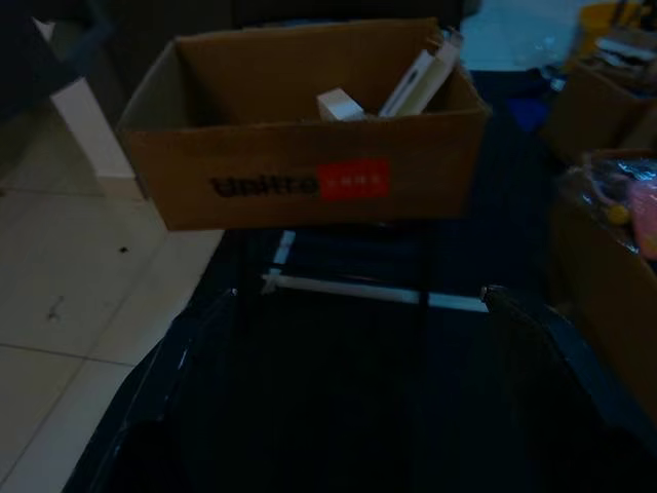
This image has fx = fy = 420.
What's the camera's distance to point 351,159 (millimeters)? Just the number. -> 483
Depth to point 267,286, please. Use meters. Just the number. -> 0.968
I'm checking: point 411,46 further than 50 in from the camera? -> No.
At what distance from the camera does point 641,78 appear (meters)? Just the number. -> 0.933
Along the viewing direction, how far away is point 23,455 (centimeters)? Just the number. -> 76.2
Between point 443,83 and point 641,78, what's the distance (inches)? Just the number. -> 25.9
